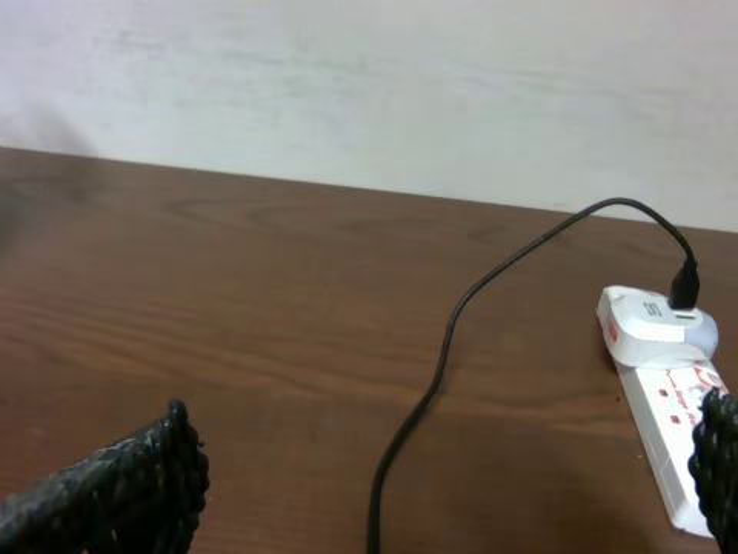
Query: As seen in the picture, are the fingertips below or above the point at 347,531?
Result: In the picture, the fingertips are above the point at 347,531.
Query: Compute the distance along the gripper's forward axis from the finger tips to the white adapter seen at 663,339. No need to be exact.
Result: 21 cm more.
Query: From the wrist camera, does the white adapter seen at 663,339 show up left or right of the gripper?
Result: I'm going with right.
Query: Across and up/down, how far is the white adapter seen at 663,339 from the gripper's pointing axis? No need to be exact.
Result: Shift 15 cm to the right and 10 cm down.
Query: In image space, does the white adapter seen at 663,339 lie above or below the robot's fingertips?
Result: In the image, the white adapter seen at 663,339 is above the robot's fingertips.
